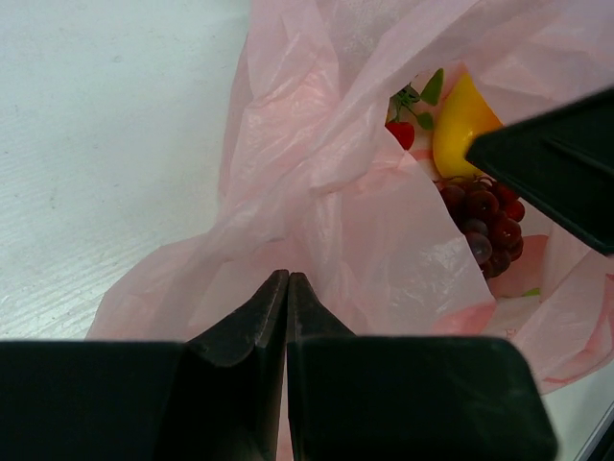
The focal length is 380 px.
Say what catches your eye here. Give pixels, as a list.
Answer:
- small red fruit (402, 133)

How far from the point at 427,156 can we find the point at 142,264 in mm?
220

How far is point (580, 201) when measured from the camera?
0.134m

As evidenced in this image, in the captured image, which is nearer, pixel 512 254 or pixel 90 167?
pixel 90 167

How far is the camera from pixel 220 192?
24.1cm

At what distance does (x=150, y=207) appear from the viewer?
223mm

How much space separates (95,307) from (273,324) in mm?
151

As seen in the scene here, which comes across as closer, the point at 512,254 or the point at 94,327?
the point at 94,327

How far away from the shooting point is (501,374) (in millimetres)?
32

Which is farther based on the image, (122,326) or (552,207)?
(122,326)

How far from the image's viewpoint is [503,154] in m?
0.160

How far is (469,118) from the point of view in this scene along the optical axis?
0.870ft

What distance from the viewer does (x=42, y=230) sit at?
20.0 cm

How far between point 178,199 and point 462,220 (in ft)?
0.616

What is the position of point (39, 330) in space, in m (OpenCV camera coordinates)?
(-0.135, 0.048, 0.190)

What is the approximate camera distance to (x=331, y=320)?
0.315 ft

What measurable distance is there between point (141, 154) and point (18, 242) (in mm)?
81

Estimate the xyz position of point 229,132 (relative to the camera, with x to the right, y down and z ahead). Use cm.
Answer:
(-4.9, -6.9, 24.9)
